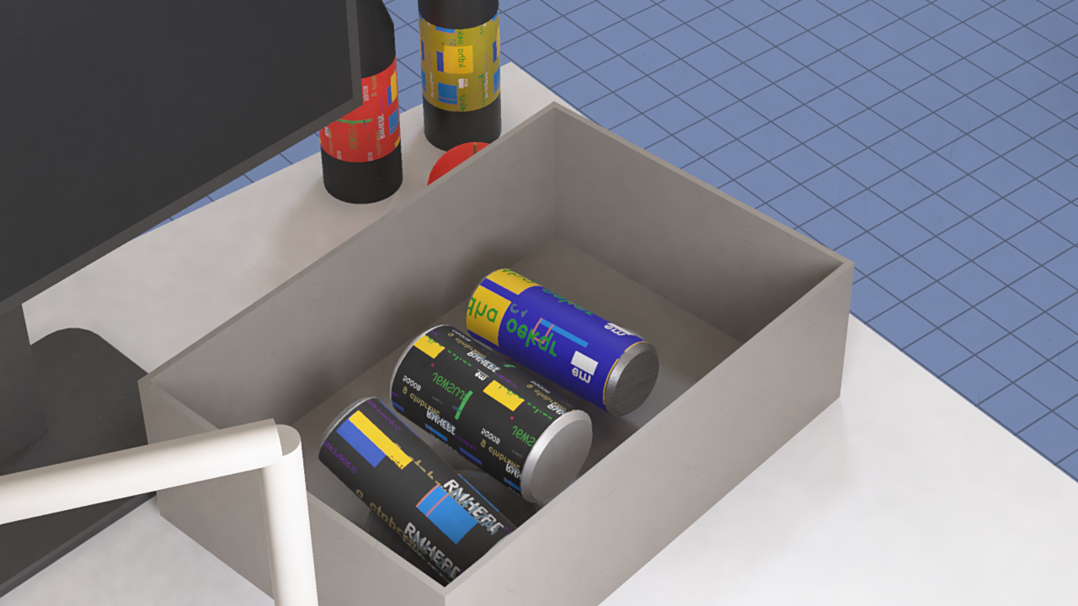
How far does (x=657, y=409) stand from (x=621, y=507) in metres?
0.172

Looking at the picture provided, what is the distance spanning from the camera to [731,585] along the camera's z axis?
4.759ft

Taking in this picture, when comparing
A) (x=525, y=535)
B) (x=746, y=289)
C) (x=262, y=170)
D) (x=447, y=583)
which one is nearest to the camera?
(x=525, y=535)

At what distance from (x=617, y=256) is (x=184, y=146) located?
0.336 metres

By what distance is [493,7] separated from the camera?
170.7 centimetres

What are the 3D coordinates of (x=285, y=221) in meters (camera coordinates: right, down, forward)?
(-0.188, -0.060, 1.718)

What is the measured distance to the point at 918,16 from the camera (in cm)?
295.7

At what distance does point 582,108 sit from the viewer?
2.817 metres

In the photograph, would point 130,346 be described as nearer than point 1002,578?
No

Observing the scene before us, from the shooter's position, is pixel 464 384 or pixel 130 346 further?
pixel 130 346

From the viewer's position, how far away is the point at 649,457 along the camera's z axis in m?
1.400

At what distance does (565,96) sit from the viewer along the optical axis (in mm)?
2835

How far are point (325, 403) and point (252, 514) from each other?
18.0 cm

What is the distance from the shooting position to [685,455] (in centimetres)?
143.7

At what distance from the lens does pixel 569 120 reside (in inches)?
63.69

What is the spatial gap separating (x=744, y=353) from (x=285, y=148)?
13.87 inches

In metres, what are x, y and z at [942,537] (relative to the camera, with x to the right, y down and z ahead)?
(0.257, 0.149, 1.479)

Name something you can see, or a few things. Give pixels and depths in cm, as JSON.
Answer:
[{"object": "can", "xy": [562, 342], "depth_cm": 151.9}]
